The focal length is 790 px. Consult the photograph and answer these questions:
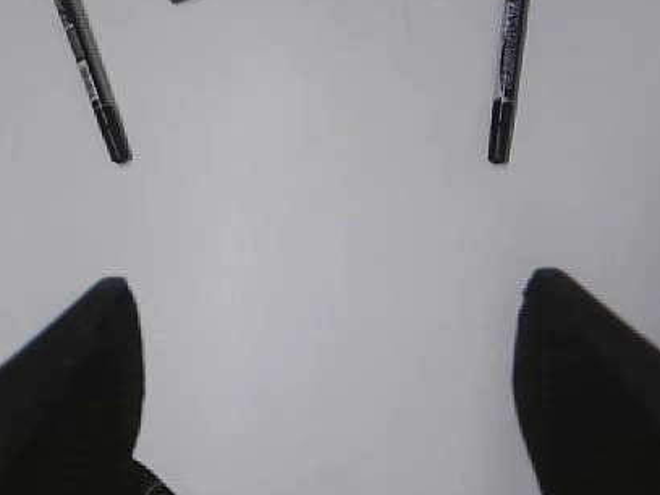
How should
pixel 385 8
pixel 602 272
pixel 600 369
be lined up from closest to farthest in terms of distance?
pixel 600 369 < pixel 602 272 < pixel 385 8

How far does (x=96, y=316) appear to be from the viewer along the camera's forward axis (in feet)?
0.342

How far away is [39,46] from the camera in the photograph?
0.389 m

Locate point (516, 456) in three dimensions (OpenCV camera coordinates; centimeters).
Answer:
(7.6, 8.5, 33.4)

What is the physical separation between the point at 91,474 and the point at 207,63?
299 mm

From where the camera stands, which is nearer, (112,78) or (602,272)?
(602,272)

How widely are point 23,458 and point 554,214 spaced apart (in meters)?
0.296

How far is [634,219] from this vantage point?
1.120 ft

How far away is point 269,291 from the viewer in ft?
1.173

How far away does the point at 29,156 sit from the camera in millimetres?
382

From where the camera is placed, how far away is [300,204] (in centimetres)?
36.1

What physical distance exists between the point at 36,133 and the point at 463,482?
252 millimetres

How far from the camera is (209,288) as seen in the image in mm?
361

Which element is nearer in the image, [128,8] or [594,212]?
[594,212]

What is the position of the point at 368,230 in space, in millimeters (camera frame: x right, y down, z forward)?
(17, -8, 355)

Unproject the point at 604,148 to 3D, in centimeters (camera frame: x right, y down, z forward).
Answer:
(12.1, -4.4, 34.7)

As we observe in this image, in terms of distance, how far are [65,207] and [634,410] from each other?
33.3cm

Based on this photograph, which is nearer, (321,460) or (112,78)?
(321,460)

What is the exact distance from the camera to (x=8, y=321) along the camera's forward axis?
1.220 feet

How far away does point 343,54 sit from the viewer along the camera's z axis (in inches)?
14.50

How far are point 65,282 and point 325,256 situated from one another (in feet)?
0.398

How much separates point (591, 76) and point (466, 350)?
0.441ft

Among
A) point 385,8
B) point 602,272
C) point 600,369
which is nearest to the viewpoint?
point 600,369
